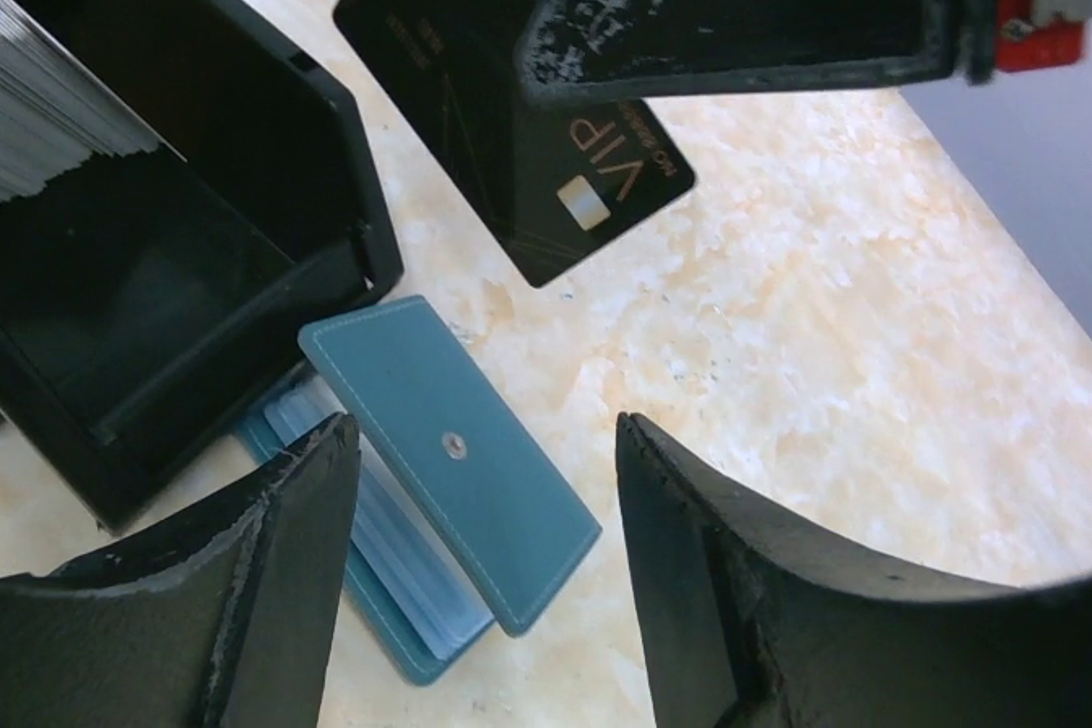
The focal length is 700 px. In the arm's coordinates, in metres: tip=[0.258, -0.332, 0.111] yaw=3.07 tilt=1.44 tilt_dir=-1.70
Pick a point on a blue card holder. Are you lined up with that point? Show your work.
Blue card holder: pixel (459, 493)
Where the gripper would land if lowered straight down: (411, 503)
Offset right in the image ≈ 0.016 m
Offset up in the image ≈ 0.006 m
Image right, in the arm's axes = (cos(yaw), sin(yaw)) = (cos(3.07), sin(3.07)) = (-0.997, 0.072)
Image up, in the arm's axes = (-sin(yaw), cos(yaw)) = (-0.072, -0.997)
Move = offset right · image right + offset up · image up = 0.016 · (-0.997, 0.072) + 0.006 · (-0.072, -0.997) = (-0.016, -0.005) m
Target = tip + move = (0.258, -0.332) + (-0.016, -0.005) = (0.242, -0.337) m
Length of the move = √((-0.016)² + (-0.005)²) = 0.017 m
Lined up (within 0.02 m)? 0.017 < 0.02, so yes
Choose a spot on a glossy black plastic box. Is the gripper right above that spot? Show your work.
Glossy black plastic box: pixel (322, 129)
Where the gripper would land if lowered straight down: (411, 503)
Offset right in the image ≈ -0.041 m
Offset up in the image ≈ 0.099 m
Image right, in the arm's axes = (cos(yaw), sin(yaw)) = (cos(3.07), sin(3.07)) = (-0.997, 0.072)
Image up, in the arm's axes = (-sin(yaw), cos(yaw)) = (-0.072, -0.997)
Move = offset right · image right + offset up · image up = -0.041 · (-0.997, 0.072) + 0.099 · (-0.072, -0.997) = (0.034, -0.102) m
Target = tip + move = (0.258, -0.332) + (0.034, -0.102) = (0.292, -0.434) m
Length of the move = √(0.034² + (-0.102)²) = 0.108 m
Lined up (within 0.02 m)? 0.108 ≥ 0.02, so no
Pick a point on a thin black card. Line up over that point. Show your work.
Thin black card: pixel (515, 111)
Where the gripper would land if lowered straight down: (411, 503)
Offset right in the image ≈ -0.005 m, after correcting for the viewing angle (in raw pixels, the point is right of the landing spot)
Offset up in the image ≈ 0.062 m
Image right, in the arm's axes = (cos(yaw), sin(yaw)) = (cos(3.07), sin(3.07)) = (-0.997, 0.072)
Image up, in the arm's axes = (-sin(yaw), cos(yaw)) = (-0.072, -0.997)
Move = offset right · image right + offset up · image up = -0.005 · (-0.997, 0.072) + 0.062 · (-0.072, -0.997) = (0.001, -0.062) m
Target = tip + move = (0.258, -0.332) + (0.001, -0.062) = (0.259, -0.394) m
Length of the move = √(0.001² + (-0.062)²) = 0.062 m
Lined up before the move (within 0.02 m)? 0.062 ≥ 0.02, so no
